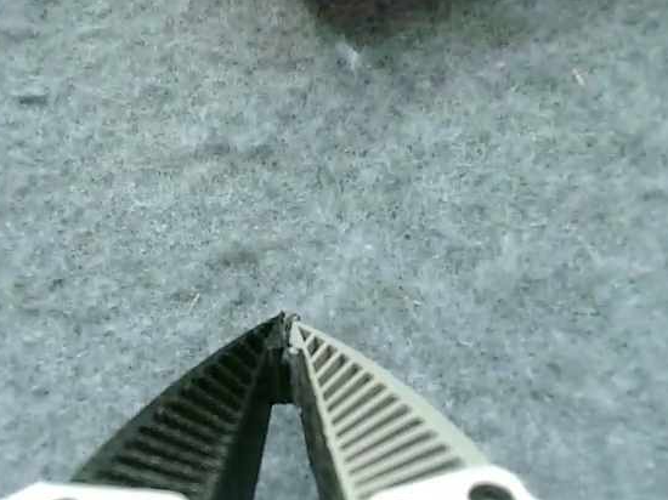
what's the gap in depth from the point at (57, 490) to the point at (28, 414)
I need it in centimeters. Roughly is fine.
about 7cm

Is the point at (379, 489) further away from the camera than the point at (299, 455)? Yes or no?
no

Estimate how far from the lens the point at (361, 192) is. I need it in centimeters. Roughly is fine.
about 14cm

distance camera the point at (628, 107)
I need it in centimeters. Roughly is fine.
about 14cm

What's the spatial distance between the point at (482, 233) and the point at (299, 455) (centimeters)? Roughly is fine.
about 7cm

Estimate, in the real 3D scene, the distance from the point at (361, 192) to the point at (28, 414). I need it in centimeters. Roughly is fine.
about 11cm

